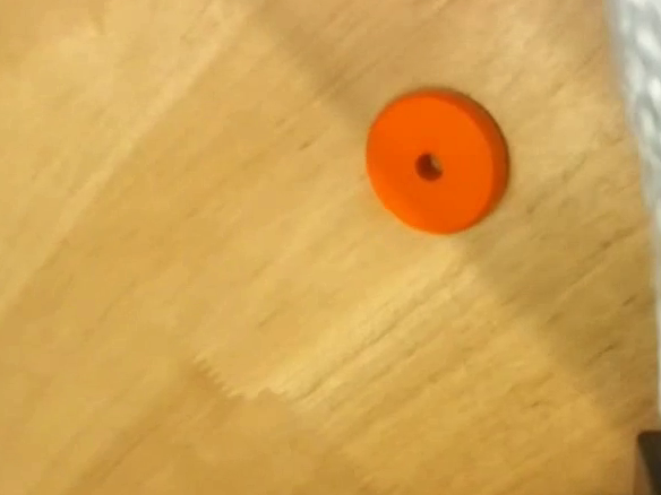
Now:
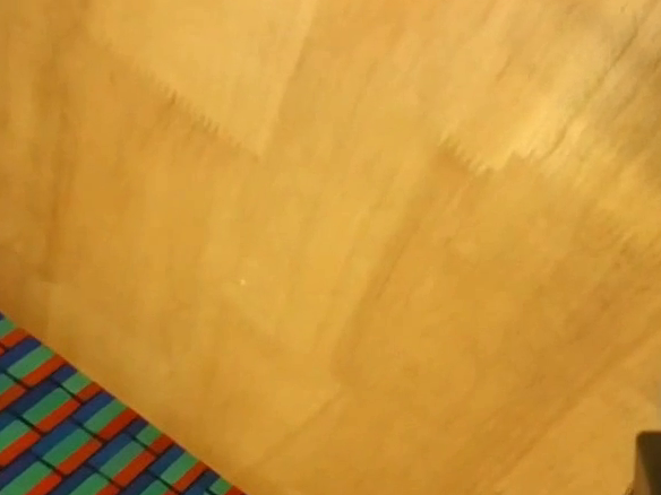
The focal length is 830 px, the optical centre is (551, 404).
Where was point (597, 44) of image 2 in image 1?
[358, 324]
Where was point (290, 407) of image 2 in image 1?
out of view
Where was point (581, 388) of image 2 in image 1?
out of view
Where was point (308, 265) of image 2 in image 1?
[27, 433]
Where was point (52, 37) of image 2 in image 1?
out of view
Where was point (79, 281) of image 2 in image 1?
out of view
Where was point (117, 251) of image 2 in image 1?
out of view
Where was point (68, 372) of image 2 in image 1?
out of view
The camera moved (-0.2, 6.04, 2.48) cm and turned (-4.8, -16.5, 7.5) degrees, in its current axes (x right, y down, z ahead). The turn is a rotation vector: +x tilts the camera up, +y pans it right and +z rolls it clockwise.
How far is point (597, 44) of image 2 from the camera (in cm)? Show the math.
In image 1: (358, 324)
Lens distortion: small
Corrected for the turn = (358, 324) rotated by (4.8, 16.5, -7.5) degrees = (586, 266)
Parallax in y = 266 - 44 = 222 px
Pixels from centre = 266 - 404 = -138 px
Depth = (focal length · move down - pixels from centre · move ahead) / parallax = (830 · 6.04 - (-138) · 2.48) / 222 = (5013.2 - (-342.24)) / 222 = 5355.44 / 222 = 24.1 cm
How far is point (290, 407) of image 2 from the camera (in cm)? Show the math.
In image 1: out of view, so can't triangulate
Depth by eye ≈ 40.9 cm
